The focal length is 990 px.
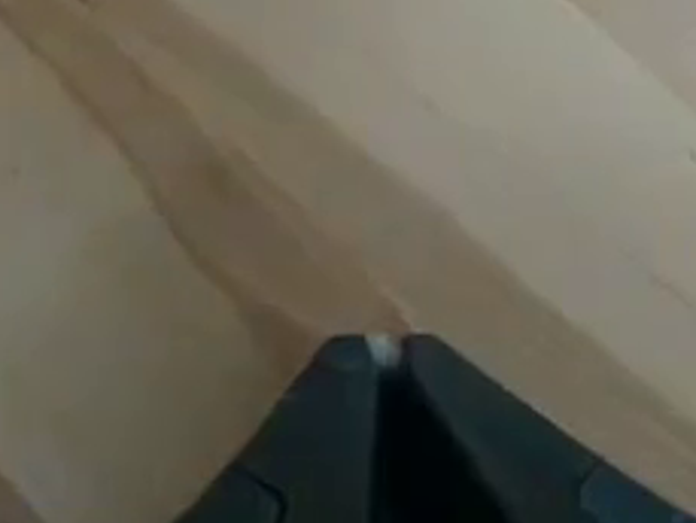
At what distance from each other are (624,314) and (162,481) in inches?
2.11

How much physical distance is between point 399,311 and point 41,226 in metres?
0.041

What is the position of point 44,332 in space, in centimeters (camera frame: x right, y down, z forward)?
(-3.3, 0.8, 10.5)

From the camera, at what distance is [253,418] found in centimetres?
10.6

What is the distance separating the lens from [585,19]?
11.8 cm

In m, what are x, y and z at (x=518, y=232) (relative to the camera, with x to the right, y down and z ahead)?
(0.019, -0.003, 0.112)

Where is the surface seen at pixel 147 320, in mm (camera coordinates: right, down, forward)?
(-22, 6, 107)

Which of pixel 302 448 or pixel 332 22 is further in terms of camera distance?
pixel 332 22

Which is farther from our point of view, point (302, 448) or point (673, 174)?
point (673, 174)

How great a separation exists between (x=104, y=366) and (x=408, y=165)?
40 mm

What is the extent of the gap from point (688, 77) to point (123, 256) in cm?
6.9

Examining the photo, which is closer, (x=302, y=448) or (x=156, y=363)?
(x=302, y=448)

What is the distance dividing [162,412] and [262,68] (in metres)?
0.041

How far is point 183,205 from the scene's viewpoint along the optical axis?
109mm

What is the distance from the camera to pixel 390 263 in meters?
0.110

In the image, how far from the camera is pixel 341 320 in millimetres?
108

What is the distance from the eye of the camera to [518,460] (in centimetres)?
7.7

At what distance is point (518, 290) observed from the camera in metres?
0.111

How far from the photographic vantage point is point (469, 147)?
0.114 m

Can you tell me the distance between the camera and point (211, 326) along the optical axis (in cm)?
10.7
